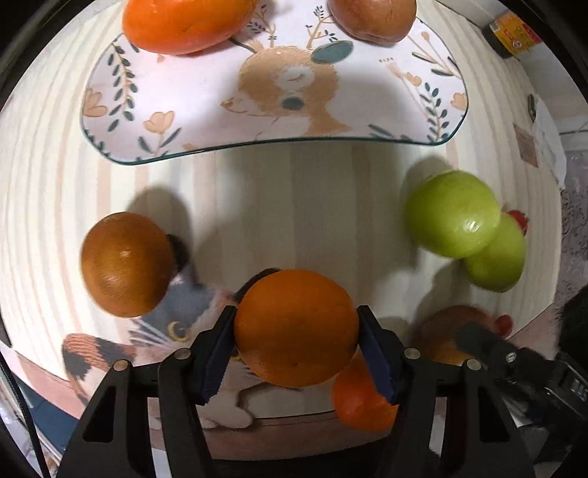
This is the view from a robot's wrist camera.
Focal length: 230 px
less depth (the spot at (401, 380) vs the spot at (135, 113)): The spot at (401, 380)
